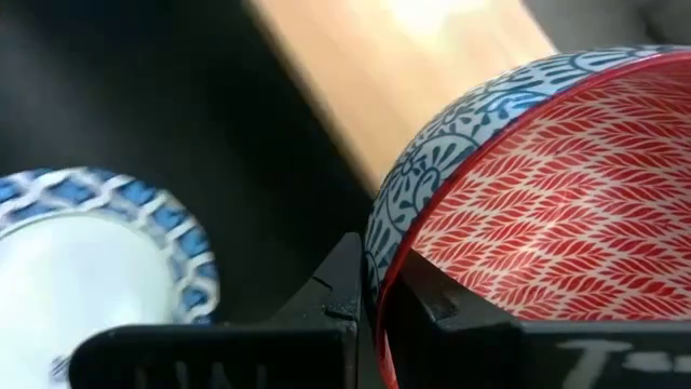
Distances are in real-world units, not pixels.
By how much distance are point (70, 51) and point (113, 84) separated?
4.5 cm

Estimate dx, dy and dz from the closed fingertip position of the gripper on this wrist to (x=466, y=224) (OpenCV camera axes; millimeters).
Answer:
(34, -7, 18)

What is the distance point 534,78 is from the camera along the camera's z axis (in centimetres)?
8.1

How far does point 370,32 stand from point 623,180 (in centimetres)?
15.8

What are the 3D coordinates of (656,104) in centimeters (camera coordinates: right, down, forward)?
(9.8, -2.7, 10.8)

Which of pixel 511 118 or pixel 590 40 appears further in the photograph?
pixel 590 40

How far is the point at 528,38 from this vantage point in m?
0.27

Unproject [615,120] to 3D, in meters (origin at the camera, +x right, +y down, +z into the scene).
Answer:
(0.089, -0.024, 0.114)

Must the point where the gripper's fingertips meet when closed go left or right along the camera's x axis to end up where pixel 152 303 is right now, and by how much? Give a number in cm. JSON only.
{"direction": "left", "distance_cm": 15.6}

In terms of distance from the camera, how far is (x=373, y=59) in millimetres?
214

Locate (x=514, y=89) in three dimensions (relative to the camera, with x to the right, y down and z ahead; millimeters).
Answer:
(40, -24, 81)

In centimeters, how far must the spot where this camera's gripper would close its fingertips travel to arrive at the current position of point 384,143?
10.4

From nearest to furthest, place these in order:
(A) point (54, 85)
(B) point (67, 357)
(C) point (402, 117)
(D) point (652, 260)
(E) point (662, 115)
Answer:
(E) point (662, 115)
(D) point (652, 260)
(C) point (402, 117)
(B) point (67, 357)
(A) point (54, 85)

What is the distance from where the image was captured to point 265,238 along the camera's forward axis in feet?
1.03

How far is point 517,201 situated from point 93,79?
347 millimetres

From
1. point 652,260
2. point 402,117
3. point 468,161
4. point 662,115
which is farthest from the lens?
point 402,117

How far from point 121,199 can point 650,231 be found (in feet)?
0.99

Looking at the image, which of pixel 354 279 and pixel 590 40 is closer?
pixel 354 279

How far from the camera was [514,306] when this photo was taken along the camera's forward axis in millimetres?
139

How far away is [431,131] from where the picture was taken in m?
0.09

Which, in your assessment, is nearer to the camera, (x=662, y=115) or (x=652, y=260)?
(x=662, y=115)

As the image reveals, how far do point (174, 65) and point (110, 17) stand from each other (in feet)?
0.23

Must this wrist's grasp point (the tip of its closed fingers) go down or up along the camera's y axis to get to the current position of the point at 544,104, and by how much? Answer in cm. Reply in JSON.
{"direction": "up", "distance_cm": 3.7}

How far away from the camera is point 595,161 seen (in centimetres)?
12.4

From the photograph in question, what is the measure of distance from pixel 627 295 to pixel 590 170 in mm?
56

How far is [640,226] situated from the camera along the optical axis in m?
0.13

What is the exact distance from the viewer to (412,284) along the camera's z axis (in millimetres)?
72
